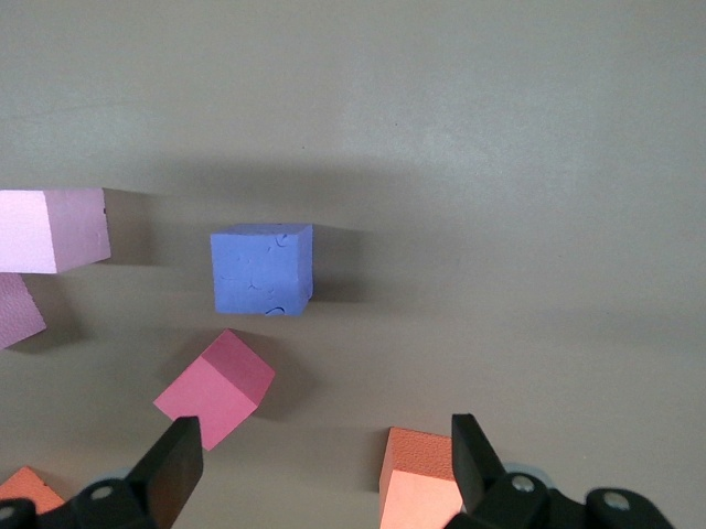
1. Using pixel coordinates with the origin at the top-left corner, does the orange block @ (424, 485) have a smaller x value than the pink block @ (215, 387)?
No
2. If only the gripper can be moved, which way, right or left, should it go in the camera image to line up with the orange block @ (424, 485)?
Right
